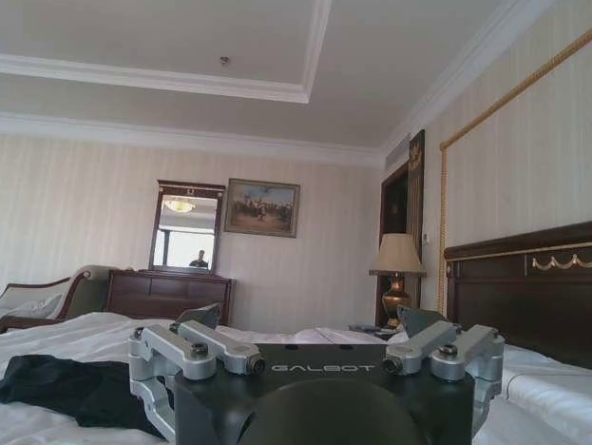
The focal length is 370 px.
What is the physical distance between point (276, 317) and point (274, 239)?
84.3 cm

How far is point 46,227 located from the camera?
12.918ft

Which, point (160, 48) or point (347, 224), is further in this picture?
point (347, 224)

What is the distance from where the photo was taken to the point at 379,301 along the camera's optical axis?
156.69 inches

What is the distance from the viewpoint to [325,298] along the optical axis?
405.6 cm

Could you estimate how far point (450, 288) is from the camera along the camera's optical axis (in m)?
2.321

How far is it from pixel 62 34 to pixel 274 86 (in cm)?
168.5

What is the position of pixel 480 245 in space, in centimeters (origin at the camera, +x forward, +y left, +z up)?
(206.4, -102.2, -12.9)

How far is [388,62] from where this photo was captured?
2705 millimetres

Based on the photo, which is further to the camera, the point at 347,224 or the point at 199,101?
the point at 347,224

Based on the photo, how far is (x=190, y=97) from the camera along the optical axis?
11.229ft

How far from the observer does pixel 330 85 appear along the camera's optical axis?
3061mm

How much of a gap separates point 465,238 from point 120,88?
10.268 ft

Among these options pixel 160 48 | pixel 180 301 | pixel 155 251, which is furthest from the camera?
pixel 155 251

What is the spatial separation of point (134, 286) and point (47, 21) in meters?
2.233

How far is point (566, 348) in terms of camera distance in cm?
142.3

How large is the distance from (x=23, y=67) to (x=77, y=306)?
2.133m

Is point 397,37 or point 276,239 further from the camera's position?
point 276,239

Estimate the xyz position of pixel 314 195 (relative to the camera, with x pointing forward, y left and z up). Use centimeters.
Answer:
(422.9, -20.4, 30.6)

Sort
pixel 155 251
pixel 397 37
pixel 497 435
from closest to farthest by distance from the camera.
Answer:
pixel 497 435
pixel 397 37
pixel 155 251

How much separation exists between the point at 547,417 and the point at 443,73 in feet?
8.209

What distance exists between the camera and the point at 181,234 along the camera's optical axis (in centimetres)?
400.9

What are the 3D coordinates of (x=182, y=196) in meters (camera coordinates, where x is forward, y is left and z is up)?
(4.070, 1.239, 0.287)
